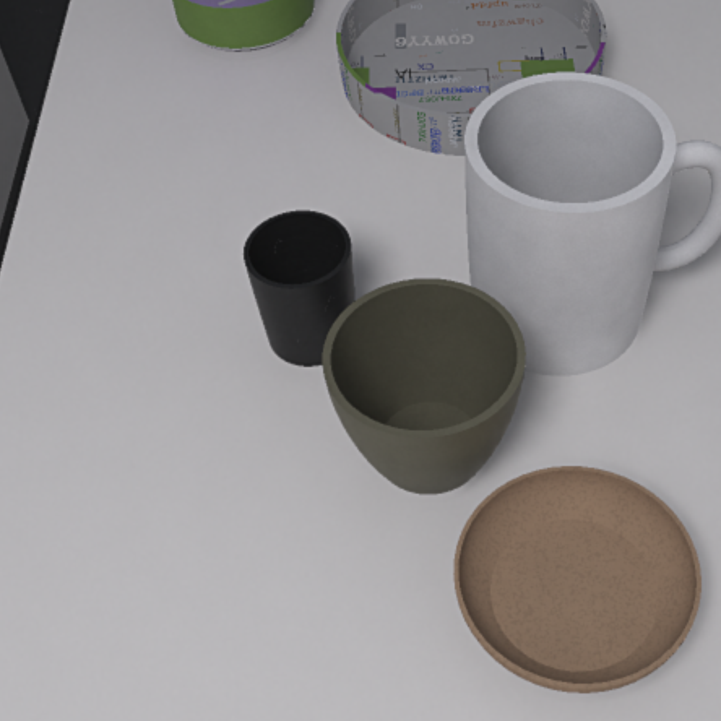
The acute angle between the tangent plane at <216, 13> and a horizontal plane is 90°.
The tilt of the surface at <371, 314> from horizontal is 86°.
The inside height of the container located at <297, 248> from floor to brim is 1.7 inches.
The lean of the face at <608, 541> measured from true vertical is 90°.
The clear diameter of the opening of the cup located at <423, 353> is 2.5 inches.
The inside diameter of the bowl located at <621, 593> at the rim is 3.1 inches.
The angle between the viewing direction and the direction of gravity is 39°.
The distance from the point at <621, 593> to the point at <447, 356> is 4.3 inches.
